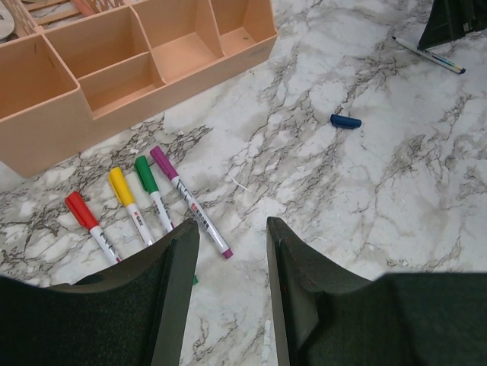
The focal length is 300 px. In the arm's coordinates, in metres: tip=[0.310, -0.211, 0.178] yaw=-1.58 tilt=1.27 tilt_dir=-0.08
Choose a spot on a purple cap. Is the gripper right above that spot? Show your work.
Purple cap: pixel (161, 159)
Spot straight below the gripper: (203, 267)
Offset right in the image: about -0.050 m
Offset up in the image: about 0.105 m
Image right, in the arm's axes = (cos(yaw), sin(yaw)) = (cos(-1.58), sin(-1.58)) = (-0.009, -1.000)
Image up, in the arm's axes = (-sin(yaw), cos(yaw)) = (1.000, -0.009)
Move = offset right * image right + offset up * image up = -0.050 * (-0.009, -1.000) + 0.105 * (1.000, -0.009) = (0.105, 0.049) m
Goal = tip + move = (0.310, -0.211) + (0.105, 0.049) = (0.415, -0.162) m
Distance to move = sqrt(0.105^2 + 0.049^2) = 0.116 m
Lined up (within 0.02 m)? 0.116 >= 0.02, so no
